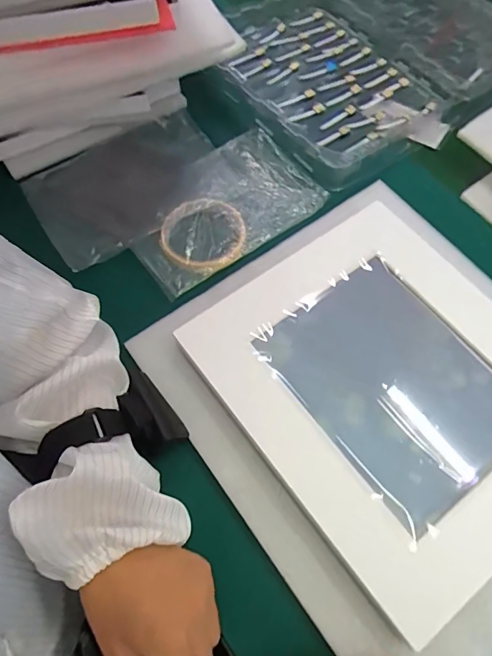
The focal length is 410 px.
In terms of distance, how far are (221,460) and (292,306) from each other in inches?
5.88

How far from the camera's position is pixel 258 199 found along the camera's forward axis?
46.0 cm

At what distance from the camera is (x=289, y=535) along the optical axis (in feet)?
1.026

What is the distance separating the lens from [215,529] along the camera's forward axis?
0.324 metres

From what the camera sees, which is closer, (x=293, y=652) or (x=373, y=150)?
(x=293, y=652)

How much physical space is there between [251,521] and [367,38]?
2.085ft

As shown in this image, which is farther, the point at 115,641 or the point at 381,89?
the point at 381,89

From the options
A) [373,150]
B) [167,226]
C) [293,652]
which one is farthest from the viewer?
[373,150]

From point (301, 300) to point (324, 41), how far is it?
1.398 feet

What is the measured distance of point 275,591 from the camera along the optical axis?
0.300m

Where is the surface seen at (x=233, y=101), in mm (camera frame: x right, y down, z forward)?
(-13, -273, 527)

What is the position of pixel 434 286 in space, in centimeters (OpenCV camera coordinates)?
(17.7, -3.8, 38.1)

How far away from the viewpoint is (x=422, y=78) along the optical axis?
1.819 feet

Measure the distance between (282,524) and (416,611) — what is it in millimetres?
110

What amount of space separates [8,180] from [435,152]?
502mm

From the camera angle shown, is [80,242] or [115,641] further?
[80,242]

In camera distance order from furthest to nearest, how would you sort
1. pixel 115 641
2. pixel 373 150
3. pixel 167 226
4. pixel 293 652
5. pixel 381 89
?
pixel 381 89
pixel 373 150
pixel 167 226
pixel 293 652
pixel 115 641

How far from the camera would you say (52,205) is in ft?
1.557

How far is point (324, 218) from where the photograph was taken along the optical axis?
44.0cm

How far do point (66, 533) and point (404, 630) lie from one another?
23.1cm

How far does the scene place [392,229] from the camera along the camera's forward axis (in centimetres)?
41.2

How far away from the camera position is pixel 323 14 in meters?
0.615

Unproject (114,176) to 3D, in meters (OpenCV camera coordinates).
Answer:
(-0.145, -0.167, 0.485)
